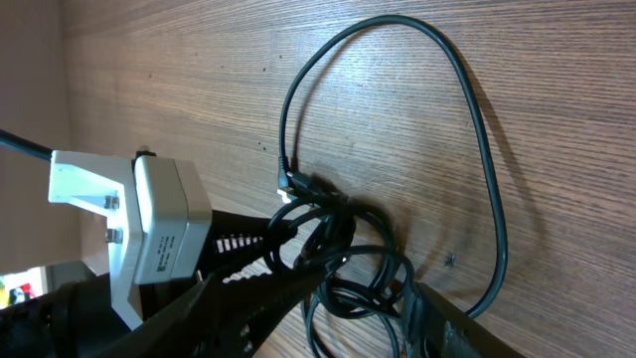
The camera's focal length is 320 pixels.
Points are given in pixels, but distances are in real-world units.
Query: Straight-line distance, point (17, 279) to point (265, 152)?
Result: 210.5 centimeters
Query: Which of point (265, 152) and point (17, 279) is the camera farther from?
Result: point (17, 279)
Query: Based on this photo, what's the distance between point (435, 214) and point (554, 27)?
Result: 13.1 centimeters
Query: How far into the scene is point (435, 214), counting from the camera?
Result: 23.2 centimeters
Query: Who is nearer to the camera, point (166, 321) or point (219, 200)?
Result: point (166, 321)
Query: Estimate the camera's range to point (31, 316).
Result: 15.2 centimeters
